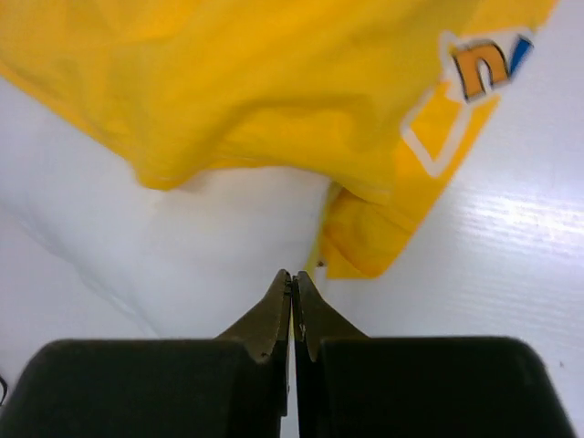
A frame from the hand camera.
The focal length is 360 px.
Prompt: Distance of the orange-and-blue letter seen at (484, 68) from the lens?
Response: Estimated at 23.3 cm.

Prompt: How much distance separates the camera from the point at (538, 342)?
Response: That's 23.5 cm.

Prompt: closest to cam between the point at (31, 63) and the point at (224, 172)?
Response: The point at (224, 172) sits closer.

